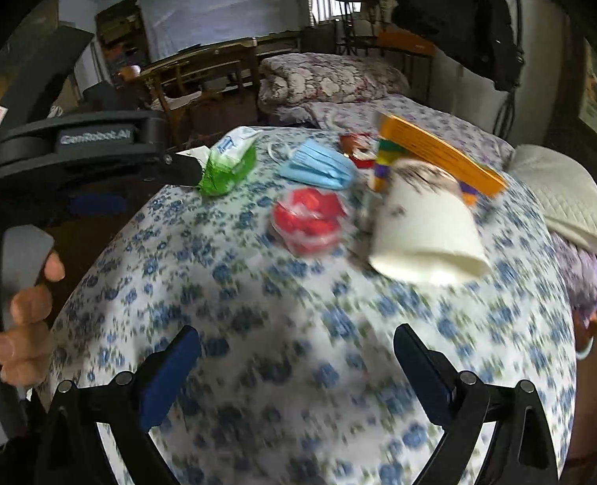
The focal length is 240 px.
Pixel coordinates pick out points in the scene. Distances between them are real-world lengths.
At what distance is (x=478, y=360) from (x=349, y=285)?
0.348 ft

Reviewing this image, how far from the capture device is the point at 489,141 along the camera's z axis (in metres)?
0.748

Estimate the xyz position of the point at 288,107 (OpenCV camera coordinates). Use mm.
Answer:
(-51, -690, 1100)

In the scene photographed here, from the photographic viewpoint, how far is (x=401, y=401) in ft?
0.345

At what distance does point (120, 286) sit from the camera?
0.177m

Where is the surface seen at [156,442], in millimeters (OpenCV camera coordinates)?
(-89, 121, 91)

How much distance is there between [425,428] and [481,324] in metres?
0.082

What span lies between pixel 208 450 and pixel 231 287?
0.114 meters

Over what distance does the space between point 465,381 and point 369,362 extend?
0.071m

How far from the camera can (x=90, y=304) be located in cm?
16.3

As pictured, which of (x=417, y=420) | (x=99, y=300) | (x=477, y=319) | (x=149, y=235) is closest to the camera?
(x=417, y=420)

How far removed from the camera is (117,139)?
68mm

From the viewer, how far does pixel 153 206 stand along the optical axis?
252 mm

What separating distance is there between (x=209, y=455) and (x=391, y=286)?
15.9 cm

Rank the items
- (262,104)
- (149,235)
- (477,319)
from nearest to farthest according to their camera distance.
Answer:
(477,319)
(149,235)
(262,104)

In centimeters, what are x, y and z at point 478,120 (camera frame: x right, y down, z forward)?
(105.9, -74.5, 101.0)

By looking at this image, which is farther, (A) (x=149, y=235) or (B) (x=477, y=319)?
(A) (x=149, y=235)

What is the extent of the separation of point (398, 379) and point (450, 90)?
1.680 meters

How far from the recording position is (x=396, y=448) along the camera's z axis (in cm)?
8.7

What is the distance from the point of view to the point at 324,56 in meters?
1.149

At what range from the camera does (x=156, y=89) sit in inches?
34.84

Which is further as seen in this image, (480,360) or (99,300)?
(99,300)

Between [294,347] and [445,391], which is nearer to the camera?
[445,391]
